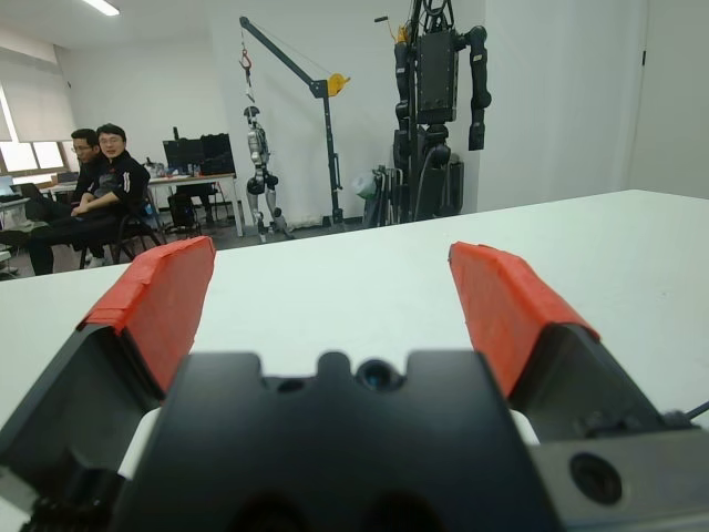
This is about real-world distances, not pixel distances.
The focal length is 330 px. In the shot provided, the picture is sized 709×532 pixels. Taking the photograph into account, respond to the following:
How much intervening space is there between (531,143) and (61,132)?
509.1 cm

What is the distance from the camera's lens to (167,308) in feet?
0.324

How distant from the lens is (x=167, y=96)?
155.71 inches

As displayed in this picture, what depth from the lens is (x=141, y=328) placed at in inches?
3.35

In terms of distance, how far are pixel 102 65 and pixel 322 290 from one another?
5187 millimetres

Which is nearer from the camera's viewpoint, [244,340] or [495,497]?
[495,497]

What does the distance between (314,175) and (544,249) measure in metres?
2.720

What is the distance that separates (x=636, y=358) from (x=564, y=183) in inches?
97.14

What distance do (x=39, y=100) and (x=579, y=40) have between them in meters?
5.275

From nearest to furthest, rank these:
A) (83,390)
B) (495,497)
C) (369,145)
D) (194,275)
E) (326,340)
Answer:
(495,497) → (83,390) → (194,275) → (326,340) → (369,145)

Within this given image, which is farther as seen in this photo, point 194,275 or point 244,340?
point 244,340

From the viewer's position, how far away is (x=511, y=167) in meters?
2.157

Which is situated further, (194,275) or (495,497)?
(194,275)

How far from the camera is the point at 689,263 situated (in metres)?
0.383

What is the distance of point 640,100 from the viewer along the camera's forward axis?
1.965 m

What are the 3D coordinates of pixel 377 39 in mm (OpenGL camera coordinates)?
(354, 1934, -2683)

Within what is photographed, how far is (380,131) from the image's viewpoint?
2891 mm

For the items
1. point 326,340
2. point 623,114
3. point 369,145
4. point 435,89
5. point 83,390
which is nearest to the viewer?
point 83,390

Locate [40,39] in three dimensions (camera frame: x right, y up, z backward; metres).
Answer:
(-3.330, 2.723, -3.627)

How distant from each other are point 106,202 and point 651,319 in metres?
2.737

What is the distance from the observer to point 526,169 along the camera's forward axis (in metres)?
2.168

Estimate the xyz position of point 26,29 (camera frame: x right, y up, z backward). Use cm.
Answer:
(-335.2, 272.1, -344.0)

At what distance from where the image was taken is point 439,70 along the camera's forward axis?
4.439 feet
